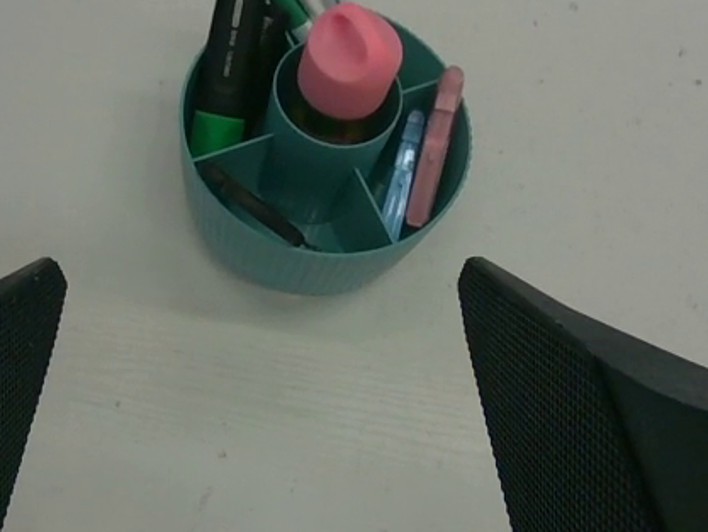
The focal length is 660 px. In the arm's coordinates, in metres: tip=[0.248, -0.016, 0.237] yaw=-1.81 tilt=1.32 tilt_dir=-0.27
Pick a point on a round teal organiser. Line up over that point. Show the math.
Round teal organiser: at (326, 187)
Going straight down, the gripper lands at: (223, 439)
Gap right in the image ≈ 0.044 m
Gap up in the image ≈ 0.110 m
Image right, in the arm's axes = (cos(yaw), sin(yaw)) = (cos(-1.81), sin(-1.81)) = (-0.237, -0.972)
Image up, in the arm's axes = (-sin(yaw), cos(yaw)) = (0.972, -0.237)
Move = gap right × image right + gap up × image up = 0.044 × (-0.237, -0.972) + 0.110 × (0.972, -0.237) = (0.096, -0.069) m
Goal = tip + move = (0.248, -0.016) + (0.096, -0.069) = (0.344, -0.085) m
Length of the move = √(0.096² + (-0.069)²) = 0.118 m
Lined up to begin with (within 0.02 m)? 0.118 ≥ 0.02, so no
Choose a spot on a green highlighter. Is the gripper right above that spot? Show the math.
Green highlighter: at (224, 94)
Going straight down, the gripper lands at: (223, 439)
Gap right in the image ≈ -0.009 m
Gap up in the image ≈ 0.149 m
Image right, in the arm's axes = (cos(yaw), sin(yaw)) = (cos(-1.81), sin(-1.81)) = (-0.237, -0.972)
Image up, in the arm's axes = (-sin(yaw), cos(yaw)) = (0.972, -0.237)
Move = gap right × image right + gap up × image up = -0.009 × (-0.237, -0.972) + 0.149 × (0.972, -0.237) = (0.147, -0.027) m
Goal = tip + move = (0.248, -0.016) + (0.147, -0.027) = (0.395, -0.043) m
Length of the move = √(0.147² + (-0.027)²) = 0.149 m
Lined up (within 0.02 m)? 0.149 ≥ 0.02, so no
